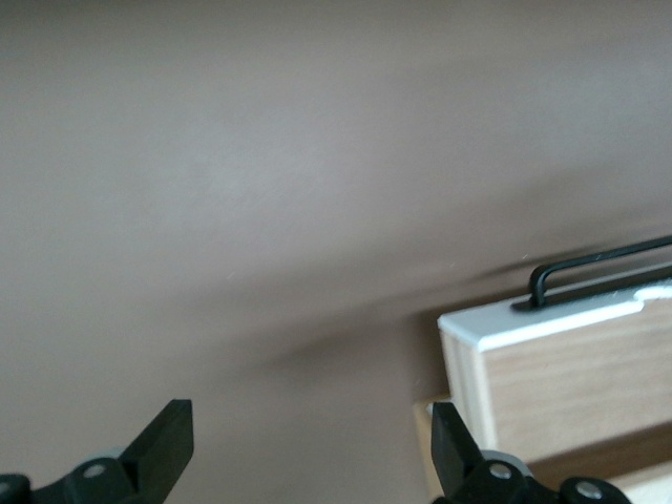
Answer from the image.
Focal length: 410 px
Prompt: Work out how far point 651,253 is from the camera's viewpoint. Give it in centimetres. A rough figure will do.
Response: 53 centimetres.

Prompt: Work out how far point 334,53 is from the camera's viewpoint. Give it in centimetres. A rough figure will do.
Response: 44 centimetres.

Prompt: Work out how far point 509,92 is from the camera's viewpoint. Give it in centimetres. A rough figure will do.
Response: 48 centimetres.

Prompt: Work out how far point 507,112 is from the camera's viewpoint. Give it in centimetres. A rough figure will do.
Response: 48 centimetres.

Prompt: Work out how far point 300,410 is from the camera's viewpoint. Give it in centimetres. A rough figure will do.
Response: 48 centimetres.

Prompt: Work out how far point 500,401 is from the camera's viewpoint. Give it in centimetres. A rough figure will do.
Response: 38 centimetres.

